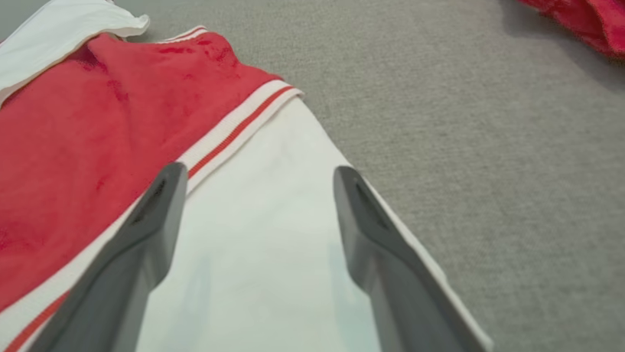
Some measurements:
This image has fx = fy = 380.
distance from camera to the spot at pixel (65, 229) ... 14 centimetres.
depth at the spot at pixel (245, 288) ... 13 centimetres.
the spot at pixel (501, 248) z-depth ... 13 centimetres.
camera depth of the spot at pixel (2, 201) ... 14 centimetres.
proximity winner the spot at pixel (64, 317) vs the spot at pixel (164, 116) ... The spot at pixel (64, 317).
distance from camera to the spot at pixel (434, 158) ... 15 centimetres.
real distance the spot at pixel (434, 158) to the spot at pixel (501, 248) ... 4 centimetres.
